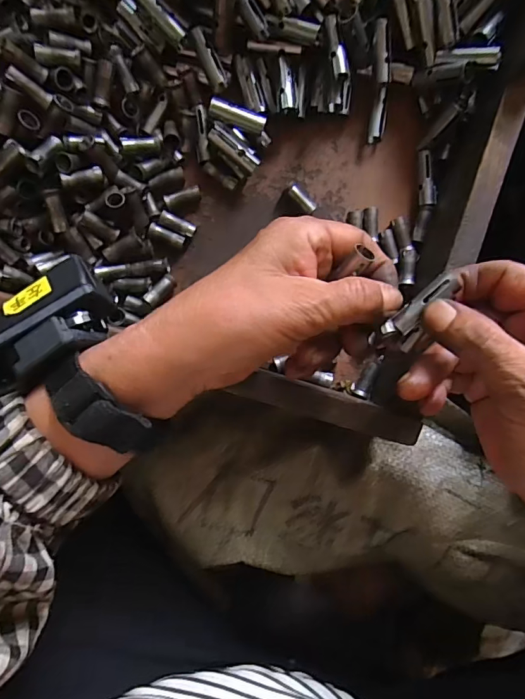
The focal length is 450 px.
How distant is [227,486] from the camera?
31.7 centimetres

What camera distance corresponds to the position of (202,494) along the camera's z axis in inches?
12.51

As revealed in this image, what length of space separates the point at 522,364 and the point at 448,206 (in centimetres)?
14.9

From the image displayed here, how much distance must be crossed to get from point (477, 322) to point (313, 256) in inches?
3.14

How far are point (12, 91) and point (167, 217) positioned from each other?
10.5 centimetres

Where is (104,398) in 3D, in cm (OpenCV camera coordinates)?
(-6.9, 2.1, 19.6)

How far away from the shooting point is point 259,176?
31.0 centimetres

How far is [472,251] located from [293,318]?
139 millimetres

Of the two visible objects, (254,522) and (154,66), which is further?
(254,522)

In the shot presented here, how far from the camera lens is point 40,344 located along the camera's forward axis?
203mm

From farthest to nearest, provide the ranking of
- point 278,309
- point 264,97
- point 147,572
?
point 147,572 > point 264,97 > point 278,309

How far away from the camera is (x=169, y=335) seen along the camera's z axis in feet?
0.646

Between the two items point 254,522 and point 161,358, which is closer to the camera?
point 161,358

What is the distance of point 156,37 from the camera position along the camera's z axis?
0.285 meters

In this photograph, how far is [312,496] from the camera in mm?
324

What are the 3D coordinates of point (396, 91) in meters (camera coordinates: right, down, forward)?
(0.091, -0.175, 0.305)

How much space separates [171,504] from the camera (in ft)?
1.035

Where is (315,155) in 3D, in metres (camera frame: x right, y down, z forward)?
(0.037, -0.135, 0.313)

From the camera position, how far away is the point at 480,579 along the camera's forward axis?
32.8 centimetres

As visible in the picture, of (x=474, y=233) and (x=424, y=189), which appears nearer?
(x=474, y=233)

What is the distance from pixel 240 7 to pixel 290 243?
0.573 ft

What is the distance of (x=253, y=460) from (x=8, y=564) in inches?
6.36

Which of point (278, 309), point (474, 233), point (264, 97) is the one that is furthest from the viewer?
point (264, 97)
